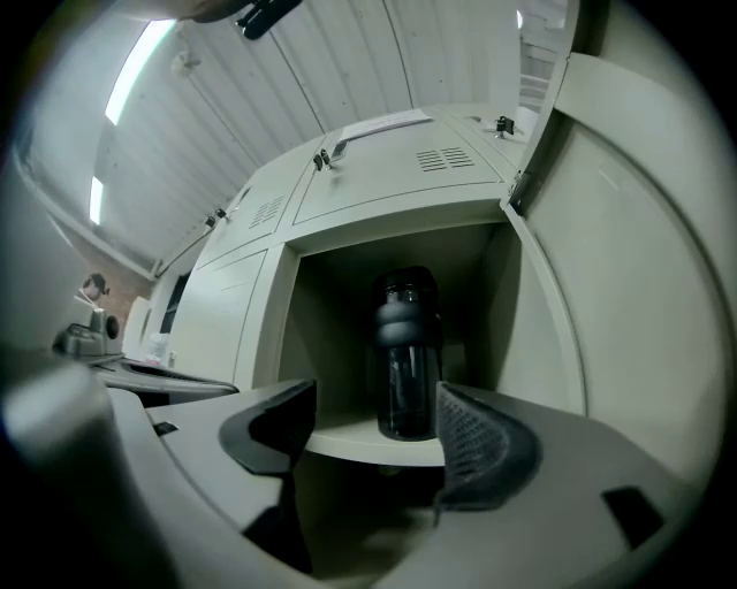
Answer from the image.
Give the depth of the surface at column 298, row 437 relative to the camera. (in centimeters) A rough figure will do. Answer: 6
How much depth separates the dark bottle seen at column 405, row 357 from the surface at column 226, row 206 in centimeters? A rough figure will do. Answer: 151
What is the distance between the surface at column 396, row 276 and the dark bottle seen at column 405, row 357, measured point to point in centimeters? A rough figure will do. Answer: 10
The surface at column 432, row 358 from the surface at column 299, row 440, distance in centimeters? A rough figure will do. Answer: 15
